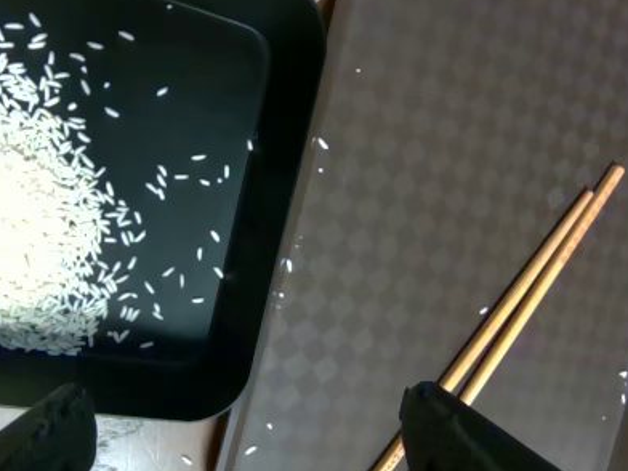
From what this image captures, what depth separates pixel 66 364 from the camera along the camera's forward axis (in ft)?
0.72

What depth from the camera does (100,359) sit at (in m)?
0.23

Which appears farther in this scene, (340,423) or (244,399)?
(340,423)

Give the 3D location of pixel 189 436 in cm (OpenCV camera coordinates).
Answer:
(-6.3, 10.1, 25.7)

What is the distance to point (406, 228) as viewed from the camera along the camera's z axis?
29.1 cm

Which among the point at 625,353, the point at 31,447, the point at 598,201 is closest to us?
the point at 31,447

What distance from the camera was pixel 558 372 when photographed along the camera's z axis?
0.35m

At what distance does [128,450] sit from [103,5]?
0.679ft

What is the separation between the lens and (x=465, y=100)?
0.973 feet

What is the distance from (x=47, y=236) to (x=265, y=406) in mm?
138

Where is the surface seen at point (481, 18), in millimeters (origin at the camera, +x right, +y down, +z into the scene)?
(90, -118, 294)

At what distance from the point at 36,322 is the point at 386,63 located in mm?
211

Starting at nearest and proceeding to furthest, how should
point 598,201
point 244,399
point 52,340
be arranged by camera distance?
1. point 52,340
2. point 244,399
3. point 598,201

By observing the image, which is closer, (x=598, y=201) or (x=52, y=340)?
(x=52, y=340)

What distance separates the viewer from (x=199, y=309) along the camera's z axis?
9.76 inches

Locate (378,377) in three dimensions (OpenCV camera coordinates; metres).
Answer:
(0.035, 0.079, 0.297)

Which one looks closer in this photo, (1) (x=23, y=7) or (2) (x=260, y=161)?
(1) (x=23, y=7)

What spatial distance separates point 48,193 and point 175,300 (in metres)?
0.07

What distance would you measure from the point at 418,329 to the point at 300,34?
17.3 centimetres

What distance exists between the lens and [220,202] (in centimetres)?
24.5

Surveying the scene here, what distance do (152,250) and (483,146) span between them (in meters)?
0.19

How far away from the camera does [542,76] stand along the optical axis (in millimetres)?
317

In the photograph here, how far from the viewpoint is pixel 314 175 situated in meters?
0.26
